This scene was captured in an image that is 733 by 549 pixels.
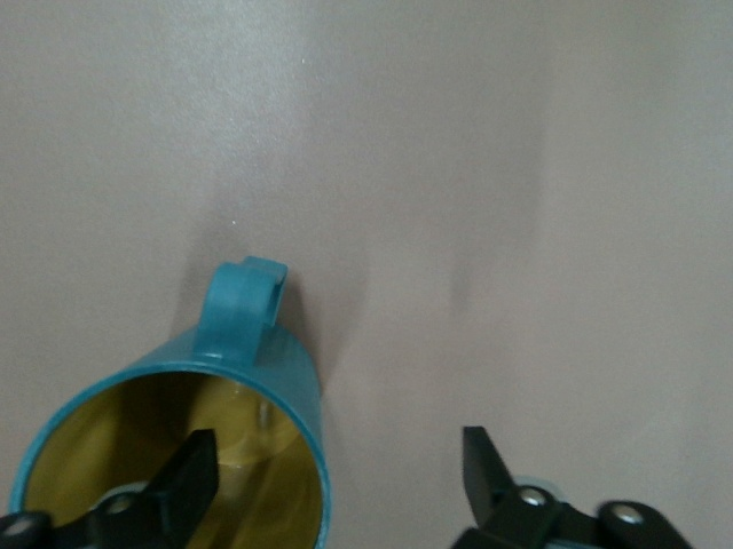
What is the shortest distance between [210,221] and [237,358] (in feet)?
0.30

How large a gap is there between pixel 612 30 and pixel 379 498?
25.4cm

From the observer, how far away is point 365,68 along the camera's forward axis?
200 millimetres

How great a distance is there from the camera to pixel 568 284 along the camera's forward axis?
220 millimetres

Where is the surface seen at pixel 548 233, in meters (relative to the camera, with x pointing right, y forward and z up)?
(0.087, 0.216, 0.021)

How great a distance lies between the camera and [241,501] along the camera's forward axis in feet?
0.58

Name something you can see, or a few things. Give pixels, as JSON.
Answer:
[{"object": "cup", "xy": [222, 435]}]

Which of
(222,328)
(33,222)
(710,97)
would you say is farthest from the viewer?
(710,97)

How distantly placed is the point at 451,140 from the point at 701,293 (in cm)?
15.4

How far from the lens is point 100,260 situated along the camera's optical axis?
0.646 ft

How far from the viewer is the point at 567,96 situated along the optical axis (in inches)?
8.28

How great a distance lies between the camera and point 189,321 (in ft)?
0.66

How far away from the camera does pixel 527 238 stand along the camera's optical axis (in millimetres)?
216

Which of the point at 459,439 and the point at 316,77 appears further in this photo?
the point at 459,439

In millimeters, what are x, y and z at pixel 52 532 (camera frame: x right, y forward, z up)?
(-73, 101, -59)

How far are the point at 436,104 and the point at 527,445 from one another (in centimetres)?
17.5

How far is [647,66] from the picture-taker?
0.697 feet

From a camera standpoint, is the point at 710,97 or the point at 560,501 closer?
the point at 560,501
